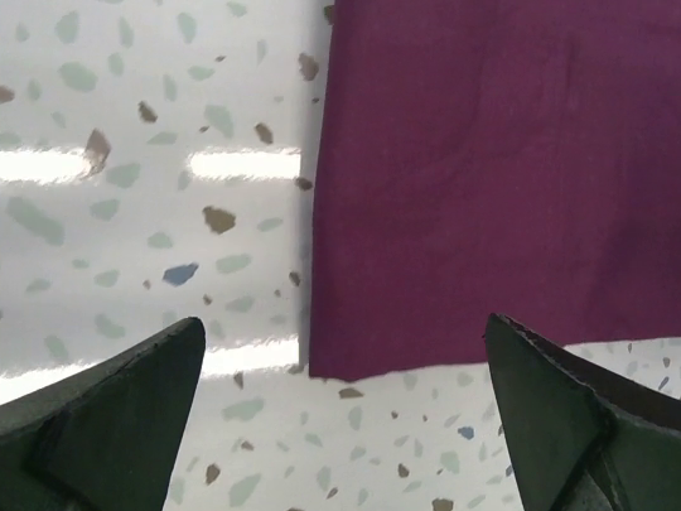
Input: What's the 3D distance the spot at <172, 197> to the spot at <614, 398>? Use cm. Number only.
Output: 25.6
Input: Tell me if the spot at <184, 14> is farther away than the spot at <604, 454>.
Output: Yes.
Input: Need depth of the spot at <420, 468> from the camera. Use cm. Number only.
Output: 35.9
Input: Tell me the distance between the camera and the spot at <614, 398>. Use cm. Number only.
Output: 8.2
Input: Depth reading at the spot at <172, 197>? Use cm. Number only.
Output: 28.6
